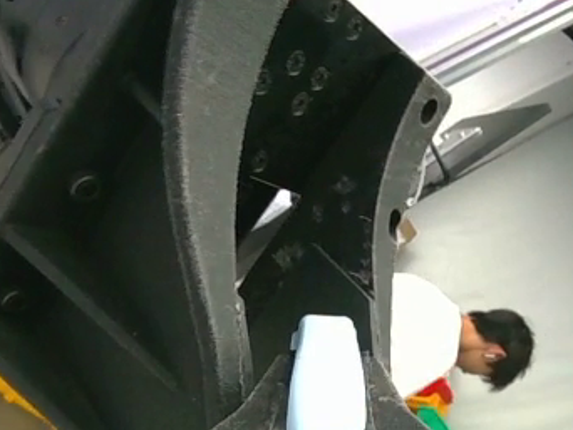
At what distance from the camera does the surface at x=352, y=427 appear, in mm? Its depth is about 95 millimeters.
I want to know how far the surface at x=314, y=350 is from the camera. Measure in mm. Close to 116 millimeters.
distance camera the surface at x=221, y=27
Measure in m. Its depth is about 0.126 meters.
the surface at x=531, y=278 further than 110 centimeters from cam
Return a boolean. True
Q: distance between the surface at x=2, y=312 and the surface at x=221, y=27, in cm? approx 7.8 centimeters
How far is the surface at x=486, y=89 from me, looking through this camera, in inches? Estimated at 117.4 inches.
